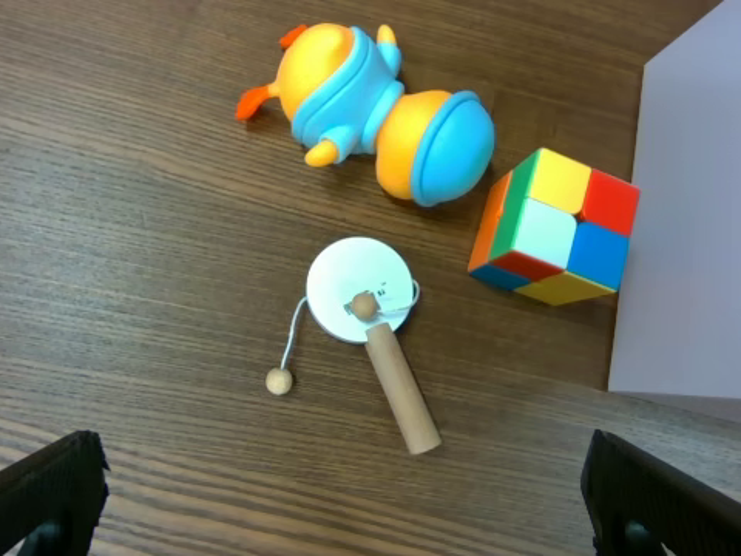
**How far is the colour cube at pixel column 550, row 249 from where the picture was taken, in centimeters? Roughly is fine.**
Depth: 21 cm.

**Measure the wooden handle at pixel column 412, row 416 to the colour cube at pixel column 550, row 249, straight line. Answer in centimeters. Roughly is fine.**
9 cm

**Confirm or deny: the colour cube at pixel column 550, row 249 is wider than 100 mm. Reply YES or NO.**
NO.

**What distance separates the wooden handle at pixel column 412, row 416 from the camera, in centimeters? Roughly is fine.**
Roughly 22 cm.

